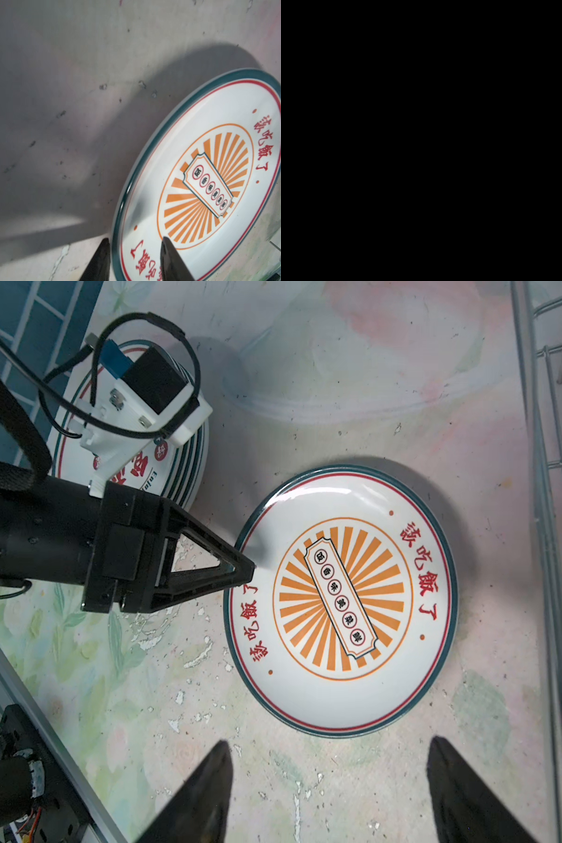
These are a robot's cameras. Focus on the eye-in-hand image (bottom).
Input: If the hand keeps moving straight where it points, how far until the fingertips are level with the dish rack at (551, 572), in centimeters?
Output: 10.5 centimeters
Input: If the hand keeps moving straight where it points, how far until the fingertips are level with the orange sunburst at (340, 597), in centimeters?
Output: 14.0 centimeters
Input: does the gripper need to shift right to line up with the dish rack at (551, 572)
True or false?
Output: true
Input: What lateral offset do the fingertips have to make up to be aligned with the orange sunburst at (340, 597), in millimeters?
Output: 14 millimeters right
